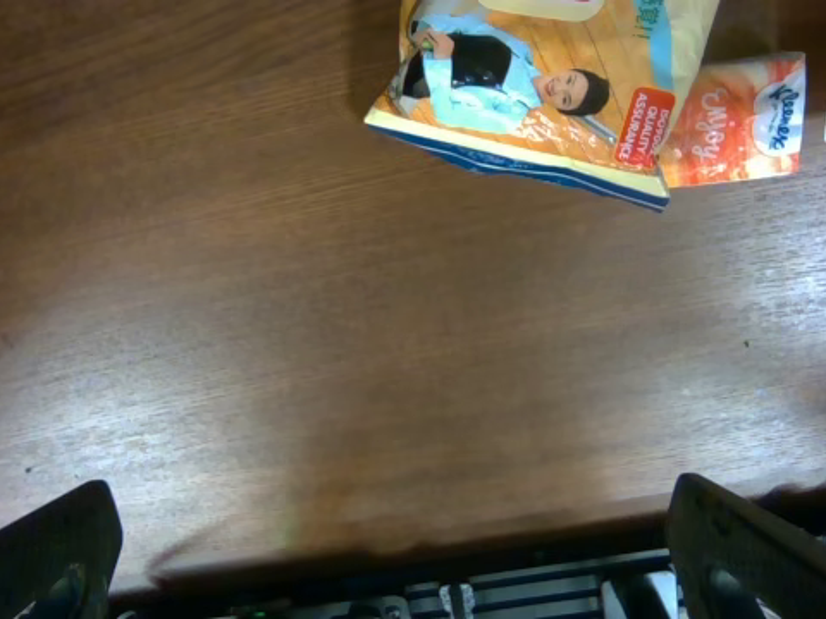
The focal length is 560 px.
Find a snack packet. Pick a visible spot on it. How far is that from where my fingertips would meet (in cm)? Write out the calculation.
Where the fingertips would meet: at (391, 508), depth ≈ 9.5 cm
Snack packet: at (539, 88), depth ≈ 21.7 cm
Ahead = object depth - fingertip depth = 21.7 - 9.5 = 12.2 cm
Right of the fingertips ≈ 5.6 cm
Down from the fingertips ≈ -12.0 cm
Distance = √(ahead² + right² + down²) = √(12.2² + 5.6² + (-12.0)²) = 18.0 cm
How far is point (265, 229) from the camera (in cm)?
30.1
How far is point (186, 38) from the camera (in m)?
0.266
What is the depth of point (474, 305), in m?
0.312
